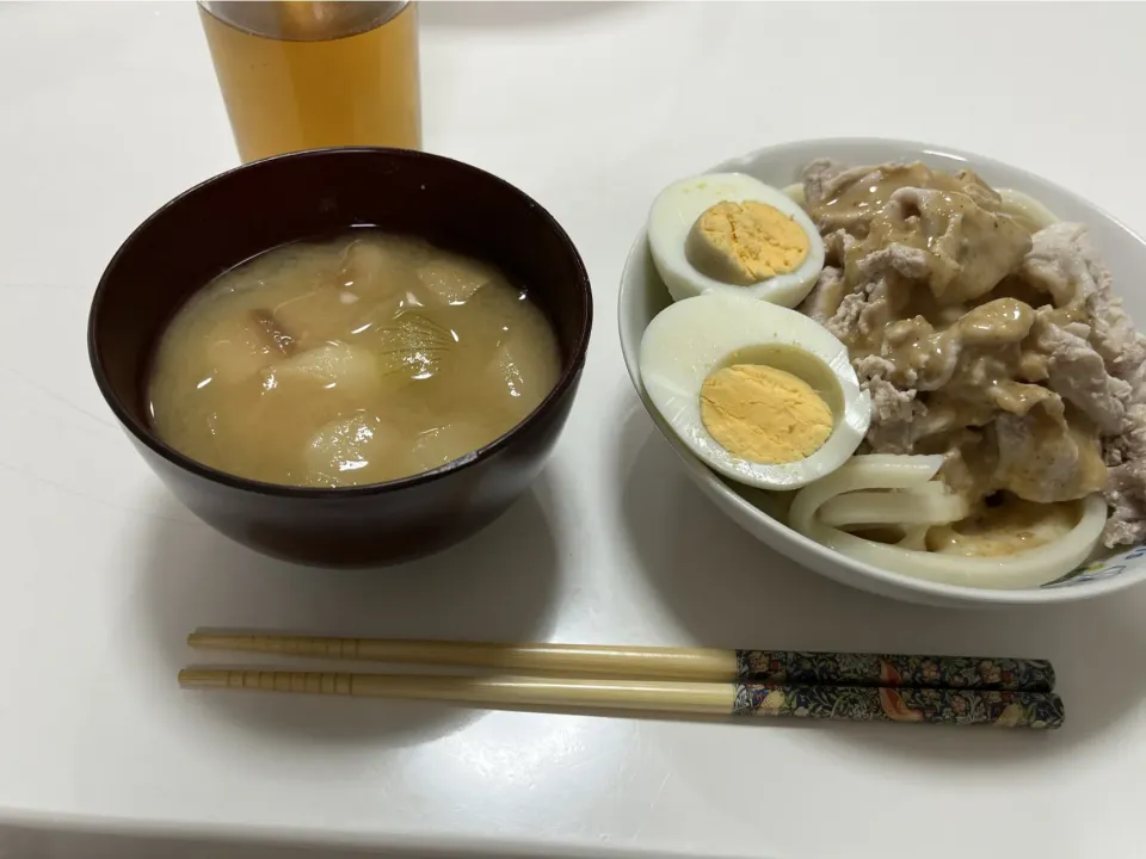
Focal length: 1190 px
<question>Guess the length of the wooden chopstick at (657, 698). In mm, please.</question>
<answer>close to 206 mm</answer>
<question>open gripper how much for the wooden chopstick at (657, 698) in mm?</question>
<answer>Somewhere near 7 mm.</answer>
<question>Tell me if the hard-boiled egg half at (755, 389) is wider than 20 mm. (Y/N)</question>
<answer>Y</answer>
<question>What's the end-to-end length of the pair of chopsticks in mm?</question>
<answer>Best guess, 207 mm.</answer>
